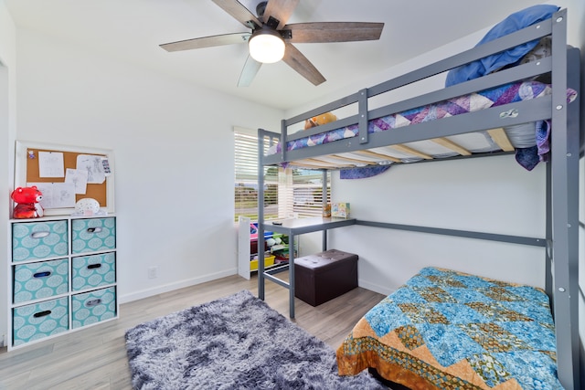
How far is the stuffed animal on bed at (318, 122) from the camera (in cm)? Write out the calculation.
Opposite edges: (304, 126), (336, 116)
Physical size ≈ 28.6 cm
Size in pixels = √((336 - 304)² + (126 - 116)²) = 34 px
Focal length ≈ 230 px
Distance = focal length · physical size / size in pixels = 230 · 28.6 / 34 = 193.5 cm
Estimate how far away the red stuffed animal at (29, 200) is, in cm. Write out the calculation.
Opposite edges: (27, 186), (27, 218)
Physical size ≈ 25.2 cm
Size in pixels = 218 - 186 = 32 px
Distance = focal length · physical size / size in pixels = 230 · 25.2 / 32 = 181.1 cm
